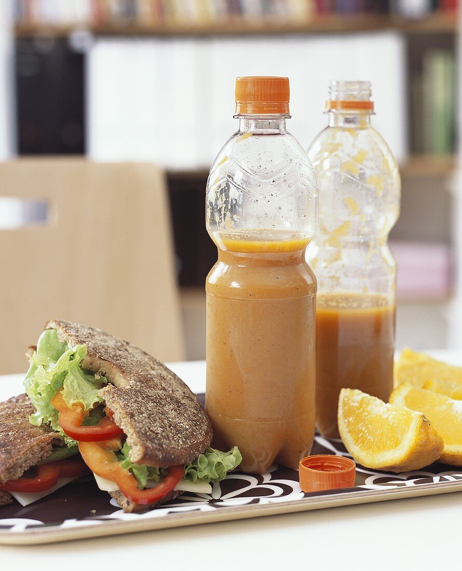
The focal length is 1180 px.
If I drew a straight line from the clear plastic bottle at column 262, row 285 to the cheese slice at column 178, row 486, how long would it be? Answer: about 12.0 centimeters
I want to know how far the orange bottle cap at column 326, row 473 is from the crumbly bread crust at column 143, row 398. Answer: about 10.5 centimeters
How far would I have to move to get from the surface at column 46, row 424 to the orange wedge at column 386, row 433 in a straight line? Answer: about 18.8 centimeters
